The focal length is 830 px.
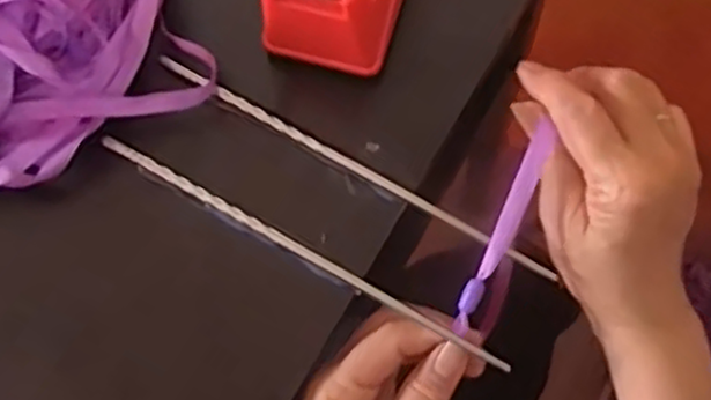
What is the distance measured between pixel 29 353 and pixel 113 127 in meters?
0.12

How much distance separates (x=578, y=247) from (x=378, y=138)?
0.367 feet

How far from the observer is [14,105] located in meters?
0.41

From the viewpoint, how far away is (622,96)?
38.6 cm

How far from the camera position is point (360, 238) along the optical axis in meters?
0.40

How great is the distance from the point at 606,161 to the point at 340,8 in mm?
136

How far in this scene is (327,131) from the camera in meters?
0.41

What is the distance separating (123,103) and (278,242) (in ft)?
0.34

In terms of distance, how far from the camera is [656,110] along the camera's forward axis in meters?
0.39

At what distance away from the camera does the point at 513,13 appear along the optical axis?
16.56 inches

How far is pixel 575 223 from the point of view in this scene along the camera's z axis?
383mm

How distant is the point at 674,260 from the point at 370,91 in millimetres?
170

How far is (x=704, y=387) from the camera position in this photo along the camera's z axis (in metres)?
0.38

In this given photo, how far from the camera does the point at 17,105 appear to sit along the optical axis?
412 millimetres

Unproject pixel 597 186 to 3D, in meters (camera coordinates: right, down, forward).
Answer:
(0.110, -0.006, 0.369)

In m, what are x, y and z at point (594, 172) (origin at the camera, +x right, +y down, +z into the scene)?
(0.108, -0.012, 0.366)

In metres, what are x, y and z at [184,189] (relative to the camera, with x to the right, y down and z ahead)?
(-0.081, -0.006, 0.410)
